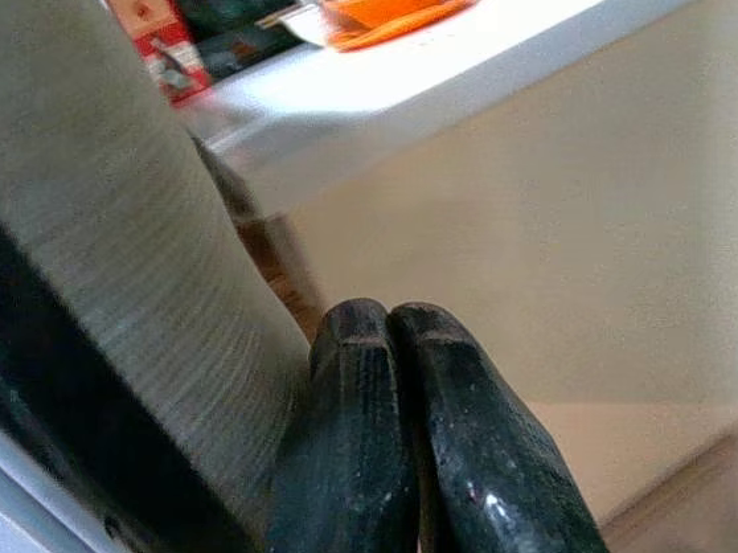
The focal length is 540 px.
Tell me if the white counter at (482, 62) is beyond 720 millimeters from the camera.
no
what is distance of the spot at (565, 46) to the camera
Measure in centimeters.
Depth: 39 centimeters.
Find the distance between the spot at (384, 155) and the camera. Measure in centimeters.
Roughly 37 centimeters from the viewpoint.
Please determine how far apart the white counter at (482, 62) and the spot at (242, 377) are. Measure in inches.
Best guess: 14 inches.
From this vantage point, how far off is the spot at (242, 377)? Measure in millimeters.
It's 80 millimeters away.
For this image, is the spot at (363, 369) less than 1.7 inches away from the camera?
no
